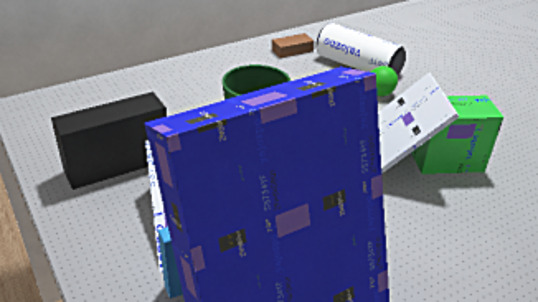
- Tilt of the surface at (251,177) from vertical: 18 deg
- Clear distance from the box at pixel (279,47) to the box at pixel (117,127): 29.2 centimetres
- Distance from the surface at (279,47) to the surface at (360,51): 13.2 centimetres
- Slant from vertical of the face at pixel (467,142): 0 deg
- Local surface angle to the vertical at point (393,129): 44 deg
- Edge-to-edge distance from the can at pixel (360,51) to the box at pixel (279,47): 1.5 centimetres
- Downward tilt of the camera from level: 36 deg
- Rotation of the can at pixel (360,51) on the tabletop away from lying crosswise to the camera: 39 deg
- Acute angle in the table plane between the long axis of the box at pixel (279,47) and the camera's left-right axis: 26 deg
